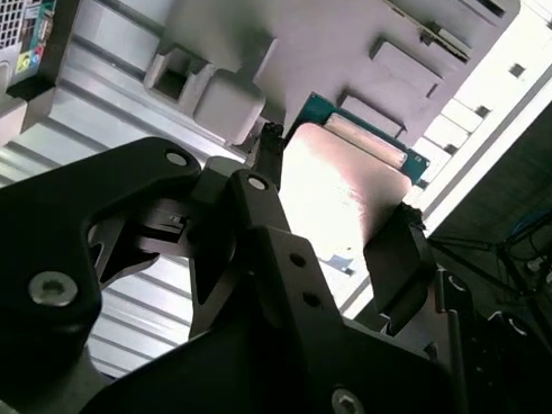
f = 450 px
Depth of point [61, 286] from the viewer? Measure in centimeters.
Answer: 6.6
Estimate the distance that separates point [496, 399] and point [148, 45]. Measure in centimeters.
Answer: 35.2
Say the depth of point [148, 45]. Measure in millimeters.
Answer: 357
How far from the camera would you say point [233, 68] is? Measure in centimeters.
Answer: 35.5
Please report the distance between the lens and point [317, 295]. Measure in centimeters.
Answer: 7.9
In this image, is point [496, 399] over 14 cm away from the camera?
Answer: No
